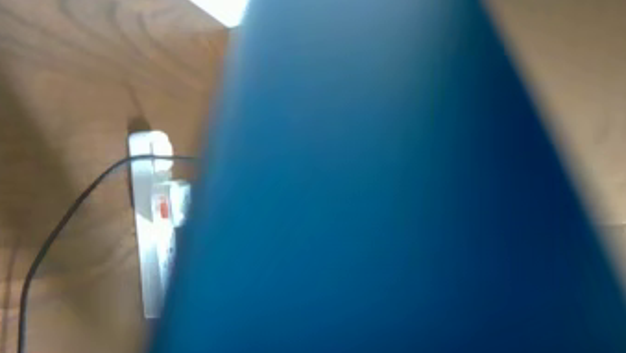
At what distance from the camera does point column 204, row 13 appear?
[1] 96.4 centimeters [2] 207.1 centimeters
[1]
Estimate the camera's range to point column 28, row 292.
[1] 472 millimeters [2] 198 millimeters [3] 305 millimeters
[1]
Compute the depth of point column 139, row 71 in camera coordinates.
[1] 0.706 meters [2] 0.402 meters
[1]
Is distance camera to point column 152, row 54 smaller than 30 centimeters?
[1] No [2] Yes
[1]
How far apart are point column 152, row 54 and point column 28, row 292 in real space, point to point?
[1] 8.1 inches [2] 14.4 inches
[2]
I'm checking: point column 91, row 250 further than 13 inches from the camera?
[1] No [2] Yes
[2]
